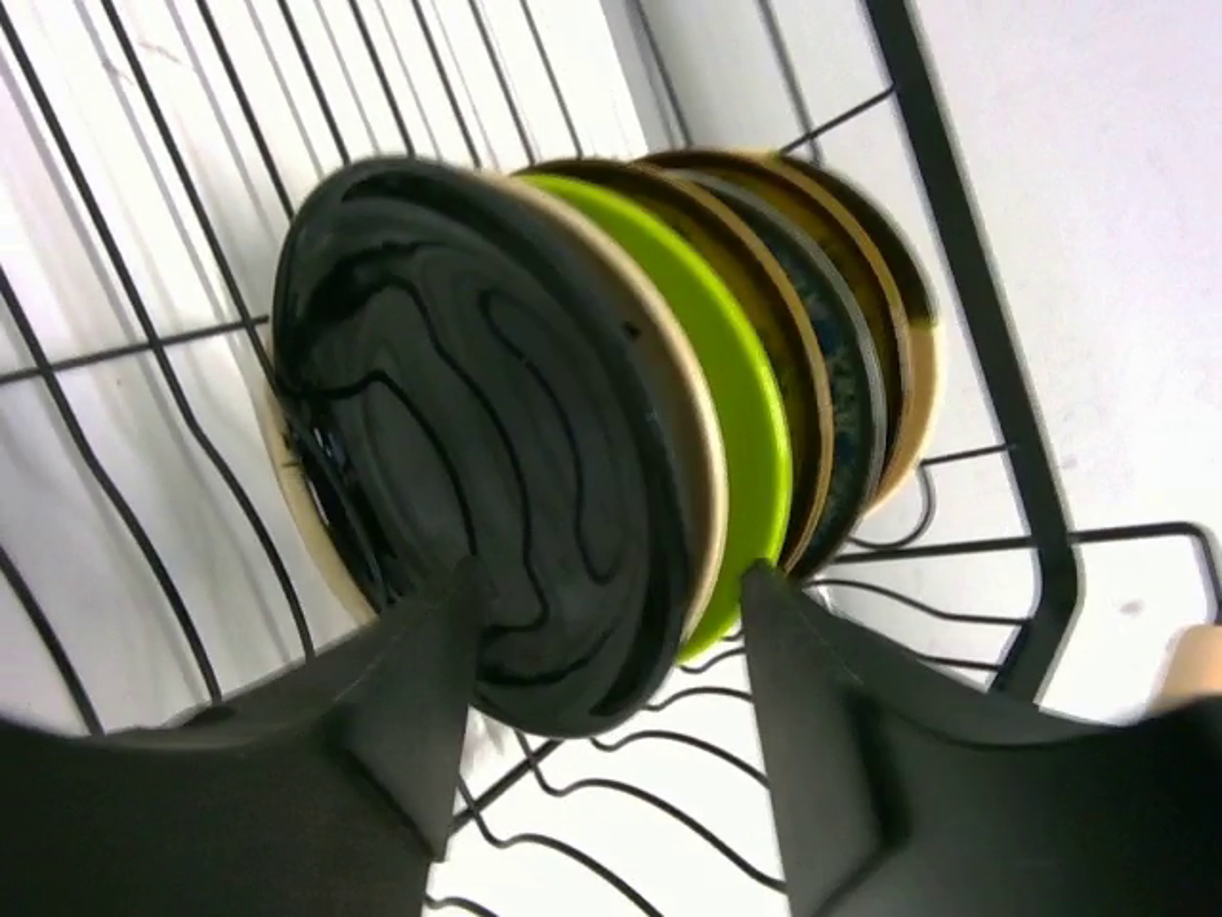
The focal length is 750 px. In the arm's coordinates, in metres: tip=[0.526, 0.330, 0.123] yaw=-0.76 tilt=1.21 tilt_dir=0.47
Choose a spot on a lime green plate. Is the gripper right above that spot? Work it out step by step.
Lime green plate: at (732, 354)
Where the gripper would land: (345, 606)
Error right in the image ≈ 0.028 m
Error up in the image ≈ 0.052 m
Image right, in the arm's axes = (cos(yaw), sin(yaw)) = (cos(-0.76), sin(-0.76)) = (0.725, -0.689)
Image up, in the arm's axes = (-sin(yaw), cos(yaw)) = (0.689, 0.725)
Move = error right × image right + error up × image up = 0.028 × (0.725, -0.689) + 0.052 × (0.689, 0.725) = (0.056, 0.018) m
New position = tip + move = (0.526, 0.330) + (0.056, 0.018) = (0.582, 0.348) m
Distance to move = √(0.056² + 0.018²) = 0.059 m
Lined up (within 0.02 m)? 0.059 ≥ 0.02, so no
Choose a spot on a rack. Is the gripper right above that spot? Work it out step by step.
Rack: at (715, 686)
Where the gripper would land: (345, 606)
Error right in the image ≈ 0.178 m
Error up in the image ≈ -0.034 m
Image right, in the arm's axes = (cos(yaw), sin(yaw)) = (cos(-0.76), sin(-0.76)) = (0.725, -0.689)
Image up, in the arm's axes = (-sin(yaw), cos(yaw)) = (0.689, 0.725)
Move = error right × image right + error up × image up = 0.178 × (0.725, -0.689) + (-0.034) × (0.689, 0.725) = (0.106, -0.147) m
New position = tip + move = (0.526, 0.330) + (0.106, -0.147) = (0.632, 0.183) m
Distance to move = √(0.106² + (-0.147)²) = 0.181 m
Lined up (within 0.02 m)? 0.181 ≥ 0.02, so no
